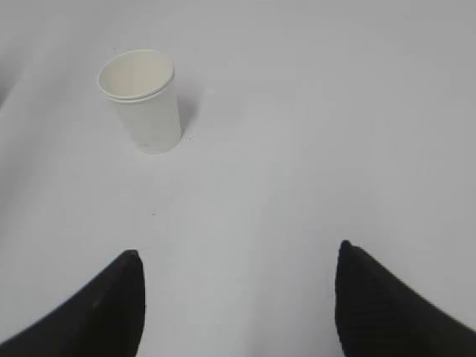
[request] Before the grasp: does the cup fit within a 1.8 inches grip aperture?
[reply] no
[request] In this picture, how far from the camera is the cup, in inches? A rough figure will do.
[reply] 15 inches
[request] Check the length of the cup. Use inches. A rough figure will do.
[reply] 4 inches
